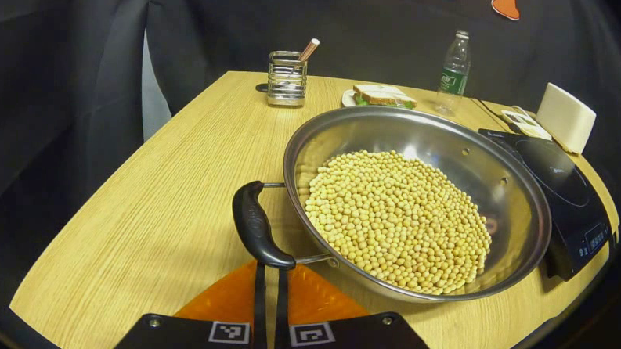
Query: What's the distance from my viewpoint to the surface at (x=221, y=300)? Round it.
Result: Somewhere near 0.10 m.
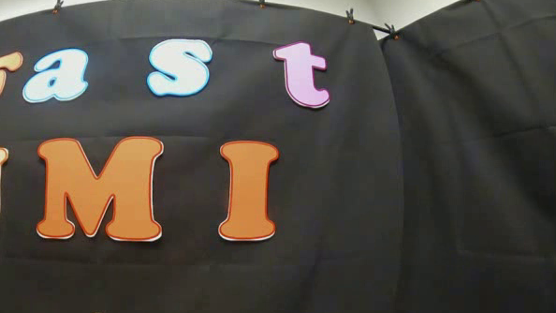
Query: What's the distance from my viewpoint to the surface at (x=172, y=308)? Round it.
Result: Somewhere near 0.69 m.
